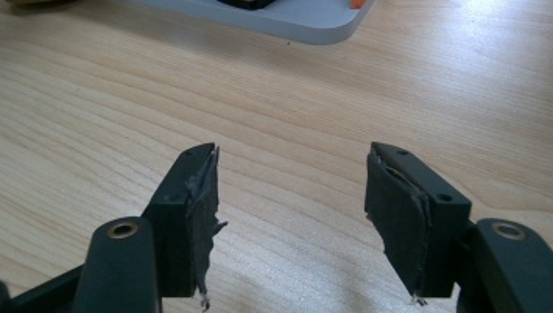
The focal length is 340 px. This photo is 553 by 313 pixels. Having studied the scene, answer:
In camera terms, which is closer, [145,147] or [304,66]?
[145,147]

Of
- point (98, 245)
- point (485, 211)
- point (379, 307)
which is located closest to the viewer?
point (98, 245)

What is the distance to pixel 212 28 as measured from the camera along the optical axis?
0.800 ft

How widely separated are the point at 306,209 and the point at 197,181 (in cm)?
8.1

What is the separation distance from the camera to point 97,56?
9.18 inches

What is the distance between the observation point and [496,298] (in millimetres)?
57

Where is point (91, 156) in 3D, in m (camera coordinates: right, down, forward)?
(-0.099, 0.000, 0.177)

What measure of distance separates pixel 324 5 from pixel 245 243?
177mm

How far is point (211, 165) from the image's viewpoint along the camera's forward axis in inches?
3.48

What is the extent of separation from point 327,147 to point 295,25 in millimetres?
96

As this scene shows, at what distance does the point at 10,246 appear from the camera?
0.148 metres

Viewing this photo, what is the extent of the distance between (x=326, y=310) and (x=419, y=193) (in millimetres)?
71

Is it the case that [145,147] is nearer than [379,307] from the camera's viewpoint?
No

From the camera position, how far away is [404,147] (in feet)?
0.553

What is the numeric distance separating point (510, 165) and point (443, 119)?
0.122 ft

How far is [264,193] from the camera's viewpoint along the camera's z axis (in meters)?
0.157

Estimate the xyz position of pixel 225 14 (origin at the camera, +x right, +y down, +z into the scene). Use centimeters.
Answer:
(-3.7, -10.3, 24.1)

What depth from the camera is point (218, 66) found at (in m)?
0.216

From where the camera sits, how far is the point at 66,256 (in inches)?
5.64

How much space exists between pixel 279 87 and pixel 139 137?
85 millimetres

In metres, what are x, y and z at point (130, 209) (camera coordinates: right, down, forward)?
(-0.068, 0.025, 0.156)

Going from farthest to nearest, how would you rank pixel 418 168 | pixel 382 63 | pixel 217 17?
pixel 217 17 > pixel 382 63 > pixel 418 168

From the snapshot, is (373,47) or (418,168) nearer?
(418,168)
